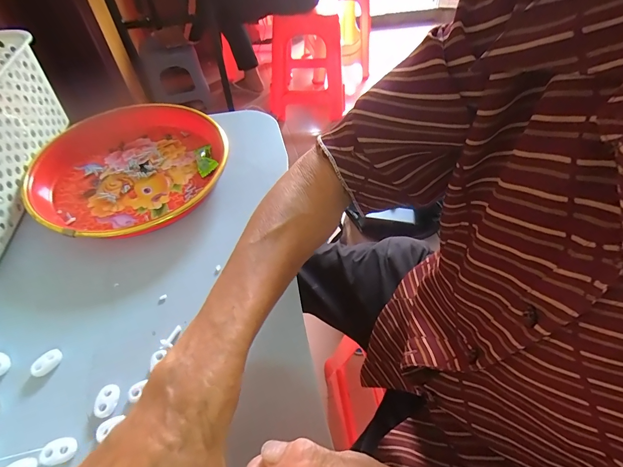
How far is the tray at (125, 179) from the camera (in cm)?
37.9
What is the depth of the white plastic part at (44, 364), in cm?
26.3
